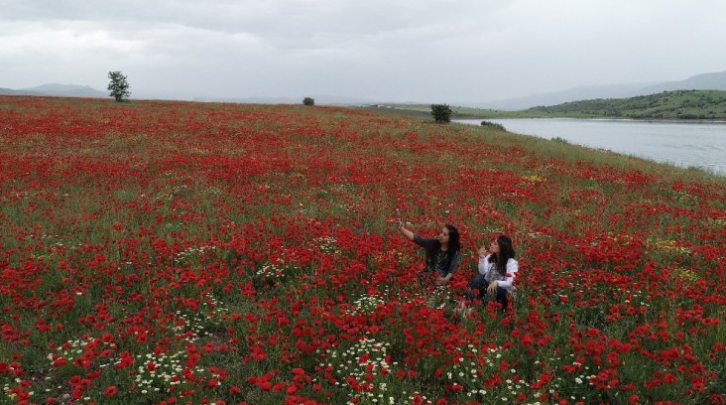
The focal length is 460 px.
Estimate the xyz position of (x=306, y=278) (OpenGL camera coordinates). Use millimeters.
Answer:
(-901, -1220, -7446)

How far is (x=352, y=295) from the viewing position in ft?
23.2

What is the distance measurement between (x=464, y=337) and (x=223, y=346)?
9.33 ft

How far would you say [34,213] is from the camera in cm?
1106

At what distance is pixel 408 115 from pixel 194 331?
5073 centimetres

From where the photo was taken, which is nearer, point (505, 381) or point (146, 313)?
point (505, 381)

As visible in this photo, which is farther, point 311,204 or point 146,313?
point 311,204

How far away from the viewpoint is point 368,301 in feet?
22.6

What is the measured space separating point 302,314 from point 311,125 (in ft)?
87.2

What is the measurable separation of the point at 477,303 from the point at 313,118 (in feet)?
108

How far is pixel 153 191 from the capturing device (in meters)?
13.6

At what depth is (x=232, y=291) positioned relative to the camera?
296 inches

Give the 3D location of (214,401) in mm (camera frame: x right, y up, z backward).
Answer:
(-1505, -2019, -4701)

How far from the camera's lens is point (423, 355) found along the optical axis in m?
5.31

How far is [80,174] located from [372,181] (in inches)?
382

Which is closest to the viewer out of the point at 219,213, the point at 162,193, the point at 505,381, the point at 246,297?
the point at 505,381

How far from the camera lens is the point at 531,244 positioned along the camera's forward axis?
9.56 m

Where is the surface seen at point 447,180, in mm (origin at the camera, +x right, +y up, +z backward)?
(2973, 783, -16213)

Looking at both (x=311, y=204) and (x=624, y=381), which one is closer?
(x=624, y=381)

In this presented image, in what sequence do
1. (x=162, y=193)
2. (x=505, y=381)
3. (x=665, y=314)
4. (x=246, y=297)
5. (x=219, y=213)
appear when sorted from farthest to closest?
1. (x=162, y=193)
2. (x=219, y=213)
3. (x=246, y=297)
4. (x=665, y=314)
5. (x=505, y=381)

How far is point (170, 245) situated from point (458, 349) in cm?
607

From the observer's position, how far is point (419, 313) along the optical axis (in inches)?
229

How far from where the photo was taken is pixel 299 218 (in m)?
10.9
